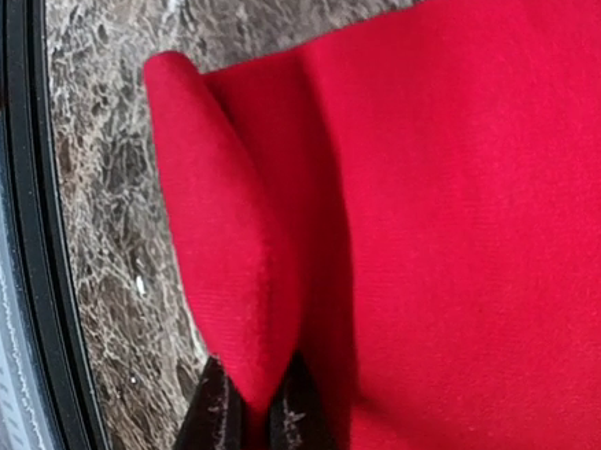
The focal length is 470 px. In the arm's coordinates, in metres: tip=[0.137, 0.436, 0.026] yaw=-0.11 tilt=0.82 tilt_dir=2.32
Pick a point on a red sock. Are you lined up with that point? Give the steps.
Red sock: at (486, 224)
Going straight down, the gripper lands at: (278, 367)
Gap right in the image ≈ 0.036 m
Gap up in the image ≈ 0.030 m
Image right, in the arm's axes = (cos(yaw), sin(yaw)) = (cos(-0.11), sin(-0.11)) = (0.994, -0.110)
Image up, in the arm's axes = (-sin(yaw), cos(yaw)) = (0.110, 0.994)
Move = gap right * image right + gap up * image up = 0.036 * (0.994, -0.110) + 0.030 * (0.110, 0.994) = (0.039, 0.026) m
Target = tip + move = (0.137, 0.436) + (0.039, 0.026) = (0.176, 0.462) m
Distance to move = sqrt(0.039^2 + 0.026^2) = 0.047 m
Lined up (within 0.02 m)? 0.047 >= 0.02, so no
